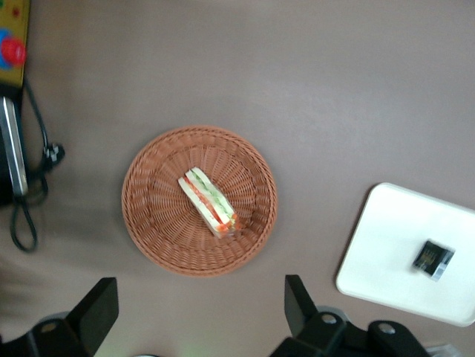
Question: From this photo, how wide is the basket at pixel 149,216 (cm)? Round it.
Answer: 29 centimeters

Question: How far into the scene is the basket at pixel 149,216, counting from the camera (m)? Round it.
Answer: 0.58 meters

